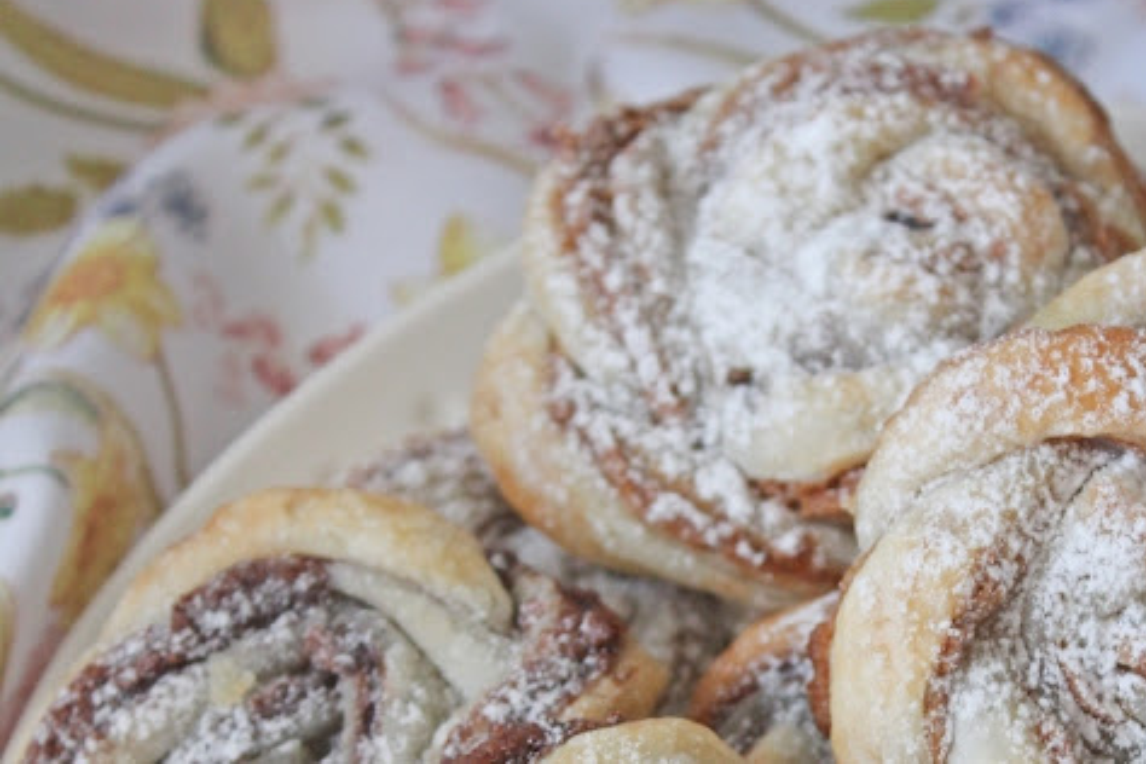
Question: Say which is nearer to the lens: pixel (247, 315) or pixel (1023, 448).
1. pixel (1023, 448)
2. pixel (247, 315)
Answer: 1. pixel (1023, 448)

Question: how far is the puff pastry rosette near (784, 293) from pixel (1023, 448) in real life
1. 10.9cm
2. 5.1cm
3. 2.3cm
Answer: 2. 5.1cm

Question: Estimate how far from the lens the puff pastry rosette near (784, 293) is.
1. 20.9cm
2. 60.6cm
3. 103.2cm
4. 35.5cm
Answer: 4. 35.5cm

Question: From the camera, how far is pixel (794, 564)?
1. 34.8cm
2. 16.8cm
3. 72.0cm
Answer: 1. 34.8cm

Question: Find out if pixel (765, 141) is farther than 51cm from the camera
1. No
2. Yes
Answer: 1. No

